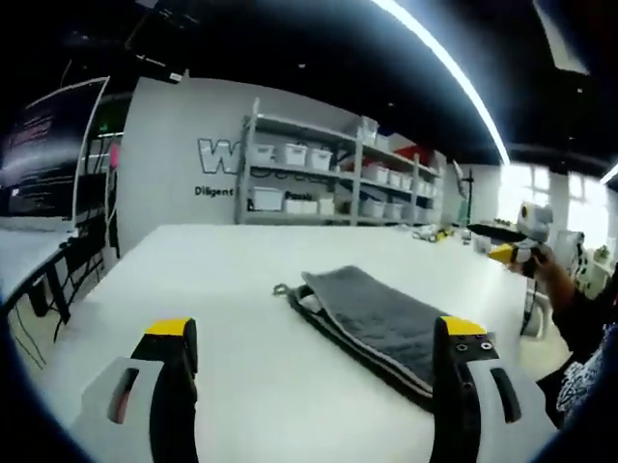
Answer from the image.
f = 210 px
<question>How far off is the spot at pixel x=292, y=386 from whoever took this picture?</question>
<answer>about 0.17 m</answer>
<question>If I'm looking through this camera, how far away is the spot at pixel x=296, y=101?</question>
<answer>about 2.77 m</answer>
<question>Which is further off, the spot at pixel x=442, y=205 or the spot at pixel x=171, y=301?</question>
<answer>the spot at pixel x=442, y=205</answer>
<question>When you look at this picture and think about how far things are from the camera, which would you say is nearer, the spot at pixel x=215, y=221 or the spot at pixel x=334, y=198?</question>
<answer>the spot at pixel x=215, y=221</answer>
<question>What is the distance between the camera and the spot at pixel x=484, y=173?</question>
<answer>about 4.04 m</answer>
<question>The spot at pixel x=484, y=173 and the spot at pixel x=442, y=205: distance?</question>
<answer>about 1.69 m</answer>
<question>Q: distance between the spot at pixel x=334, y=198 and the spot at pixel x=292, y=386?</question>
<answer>about 3.12 m</answer>
